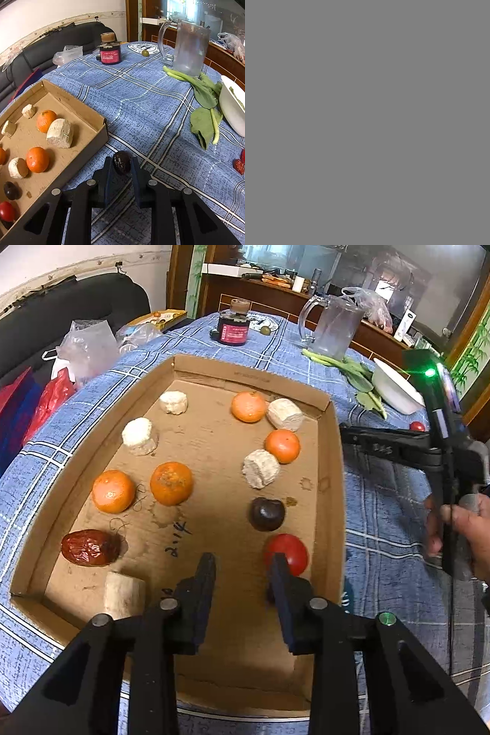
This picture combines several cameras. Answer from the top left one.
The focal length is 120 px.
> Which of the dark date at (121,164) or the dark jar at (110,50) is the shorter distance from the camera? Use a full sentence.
Weighing the dark date at (121,164) against the dark jar at (110,50) for camera distance, the nearer is the dark date.
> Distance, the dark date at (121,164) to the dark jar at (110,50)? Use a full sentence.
In the real scene, the dark date at (121,164) and the dark jar at (110,50) are separated by 0.268 m, point to point.
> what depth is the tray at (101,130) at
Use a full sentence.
The camera is separated from the tray at (101,130) by 0.113 m.
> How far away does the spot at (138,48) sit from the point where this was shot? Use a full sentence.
The camera is separated from the spot at (138,48) by 0.355 m.
